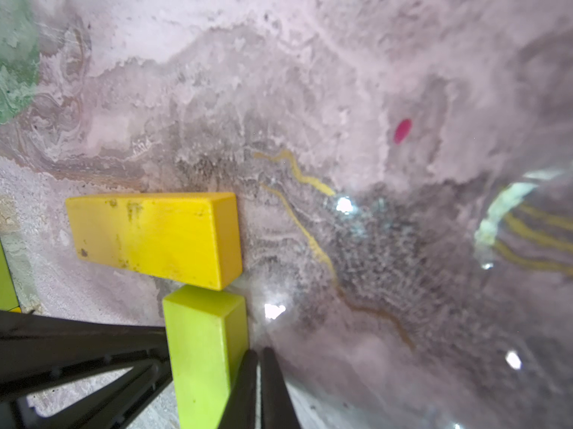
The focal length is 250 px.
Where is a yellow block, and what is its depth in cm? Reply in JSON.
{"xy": [169, 236], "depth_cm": 8.8}
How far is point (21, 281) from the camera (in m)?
0.21
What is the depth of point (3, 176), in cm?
18.4
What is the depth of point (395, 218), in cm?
6.6
